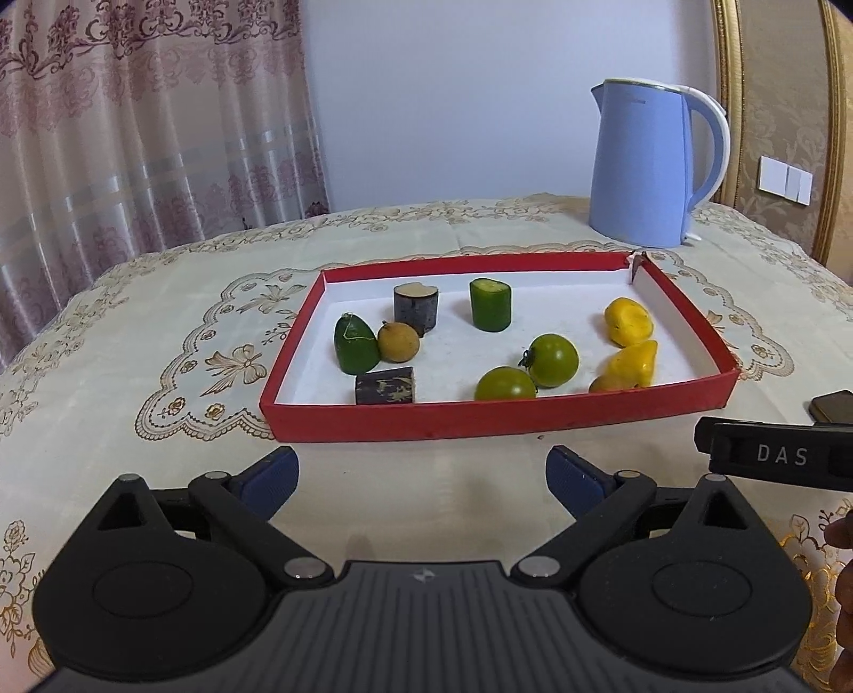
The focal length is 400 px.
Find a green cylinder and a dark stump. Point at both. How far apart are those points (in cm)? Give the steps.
Green cylinder: pixel (491, 304), depth ≈ 30.5 cm
Dark stump: pixel (416, 309), depth ≈ 30.7 cm
Offset in the image plane ≈ 5.8 cm
Depth offset = 30.7 - 30.5 = 0.2 cm
Distance = sqrt(offset in the image plane^2 + depth offset^2) = sqrt(5.8^2 + 0.2^2) = 5.8 cm
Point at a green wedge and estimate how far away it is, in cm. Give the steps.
Position in the image: (353, 344)
Edge pixels: (335, 348), (375, 337)
Apparent size = sqrt((375 - 335)^2 + (348 - 337)^2) = 41 px
Physical size ≈ 3.0 cm
Distance = focal length * physical size / apparent size = 400 * 3.0 / 41 = 29.3 cm
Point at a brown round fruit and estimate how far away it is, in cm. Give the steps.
Position in the image: (399, 341)
Edge pixels: (377, 342), (420, 342)
Apparent size = 420 - 377 = 43 px
Physical size ≈ 3.1 cm
Distance = focal length * physical size / apparent size = 400 * 3.1 / 43 = 28.8 cm
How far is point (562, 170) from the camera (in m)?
1.077
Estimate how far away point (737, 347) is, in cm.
27.8
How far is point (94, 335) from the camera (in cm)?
39.4
